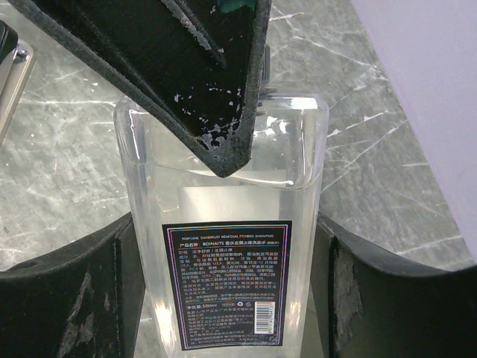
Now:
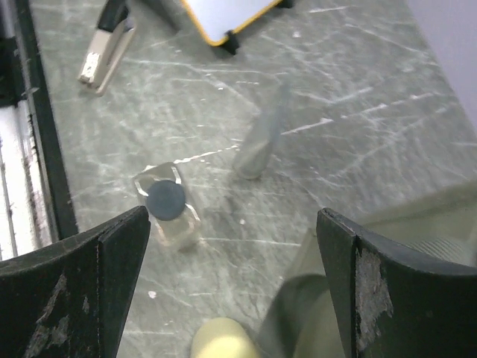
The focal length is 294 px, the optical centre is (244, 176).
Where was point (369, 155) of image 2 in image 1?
[325, 190]
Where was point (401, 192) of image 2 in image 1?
[357, 225]
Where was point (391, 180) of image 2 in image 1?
[348, 215]
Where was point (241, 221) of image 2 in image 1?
hidden
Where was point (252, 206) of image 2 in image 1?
hidden
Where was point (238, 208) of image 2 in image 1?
hidden
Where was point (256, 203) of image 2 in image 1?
hidden
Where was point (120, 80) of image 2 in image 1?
[19, 131]
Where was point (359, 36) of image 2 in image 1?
[309, 51]
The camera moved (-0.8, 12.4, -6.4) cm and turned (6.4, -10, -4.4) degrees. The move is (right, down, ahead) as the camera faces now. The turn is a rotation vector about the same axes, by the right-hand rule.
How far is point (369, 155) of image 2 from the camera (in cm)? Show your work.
Same point in image 1: (325, 190)
Lens distortion: small
Corrected for the turn = (325, 190) rotated by (-6.4, 10, 4.4) degrees = (382, 234)
Shift in y = 234 − 155 = 79 px
Pixels from centre = 234 − 176 = 58 px
Depth = (focal length × move down − pixels from centre × move ahead) ÷ shift = (294 × 12.4 − 58 × (-6.4)) ÷ 79 = (3645.6 − (-371.2)) ÷ 79 = 4016.8 ÷ 79 = 50.8 cm
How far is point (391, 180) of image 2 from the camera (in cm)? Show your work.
Same point in image 1: (348, 215)
Lens distortion: small
Corrected for the turn = (348, 215) rotated by (-6.4, 10, 4.4) degrees = (409, 265)
Shift in y = 265 − 180 = 85 px
Pixels from centre = 265 − 176 = 89 px
Depth = (focal length × move down − pixels from centre × move ahead) ÷ shift = (294 × 12.4 − 89 × (-6.4)) ÷ 85 = (3645.6 − (-569.6)) ÷ 85 = 4215.2 ÷ 85 = 49.6 cm
